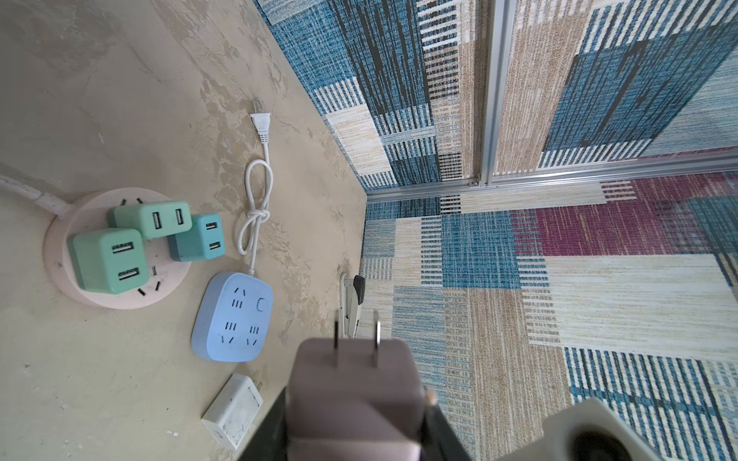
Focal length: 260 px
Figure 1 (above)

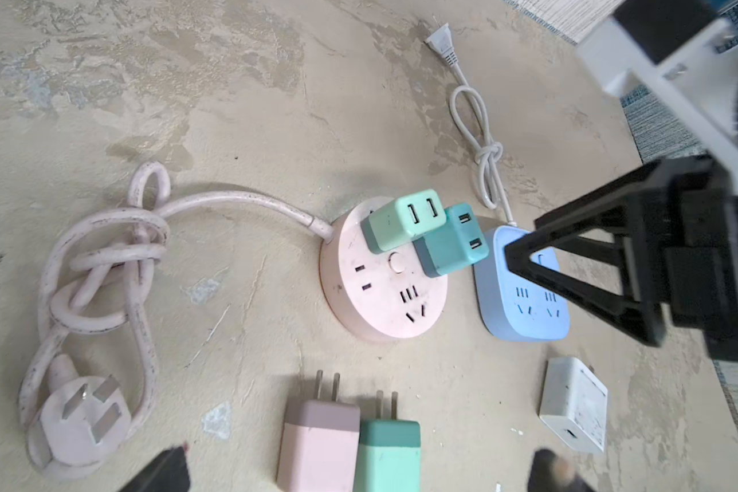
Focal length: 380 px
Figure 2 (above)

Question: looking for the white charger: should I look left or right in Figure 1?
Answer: Left

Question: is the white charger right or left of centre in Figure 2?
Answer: Right

